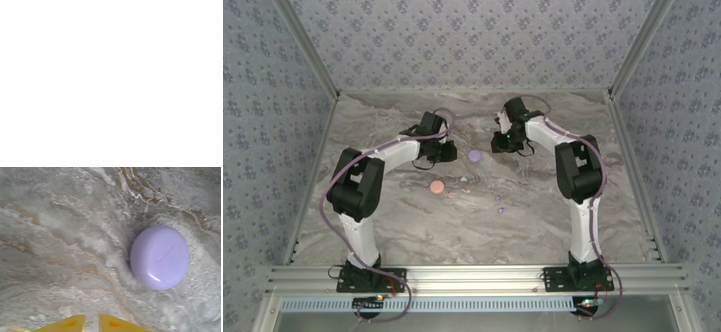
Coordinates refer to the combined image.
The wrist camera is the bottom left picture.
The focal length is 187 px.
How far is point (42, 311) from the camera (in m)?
0.124
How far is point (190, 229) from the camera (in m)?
0.174
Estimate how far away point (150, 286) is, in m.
0.135
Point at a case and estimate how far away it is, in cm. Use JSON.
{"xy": [159, 257], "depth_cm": 13.1}
